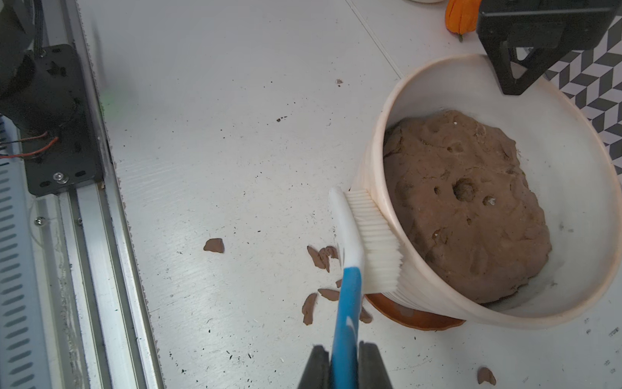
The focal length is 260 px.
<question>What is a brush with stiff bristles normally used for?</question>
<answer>It is normally used for scrubbing or sweeping away dirt.</answer>
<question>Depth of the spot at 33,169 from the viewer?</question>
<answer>12.3 inches</answer>
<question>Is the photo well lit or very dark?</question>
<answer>Well lit</answer>
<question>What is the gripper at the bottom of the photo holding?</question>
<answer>A blue and white brush</answer>
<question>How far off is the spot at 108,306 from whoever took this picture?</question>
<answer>11.2 inches</answer>
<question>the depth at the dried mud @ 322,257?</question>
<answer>12.6 inches</answer>
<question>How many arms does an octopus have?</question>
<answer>An octopus has eight arms.</answer>
